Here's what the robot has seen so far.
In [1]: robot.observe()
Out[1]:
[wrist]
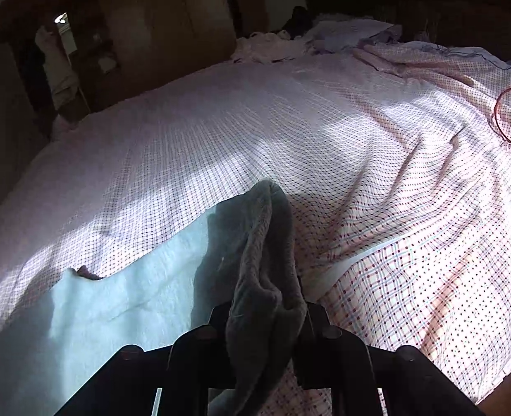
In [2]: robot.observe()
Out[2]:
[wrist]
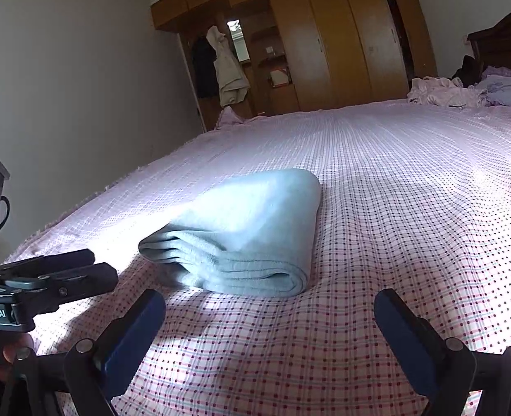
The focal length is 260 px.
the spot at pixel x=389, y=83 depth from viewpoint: 90.9 inches.
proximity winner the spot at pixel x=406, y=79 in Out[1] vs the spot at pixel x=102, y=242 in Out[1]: The spot at pixel x=102, y=242 in Out[1].
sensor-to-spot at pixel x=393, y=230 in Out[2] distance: 8.9 inches.
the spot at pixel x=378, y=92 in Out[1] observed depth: 20.2 inches.
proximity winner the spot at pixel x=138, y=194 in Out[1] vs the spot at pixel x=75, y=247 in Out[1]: The spot at pixel x=75, y=247 in Out[1].
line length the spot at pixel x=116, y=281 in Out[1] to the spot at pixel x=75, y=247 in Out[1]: 6.0 inches.
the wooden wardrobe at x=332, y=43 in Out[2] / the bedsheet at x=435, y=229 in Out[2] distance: 114.5 inches.
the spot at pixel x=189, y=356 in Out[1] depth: 2.7 inches.
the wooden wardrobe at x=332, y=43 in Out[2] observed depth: 92.1 inches.
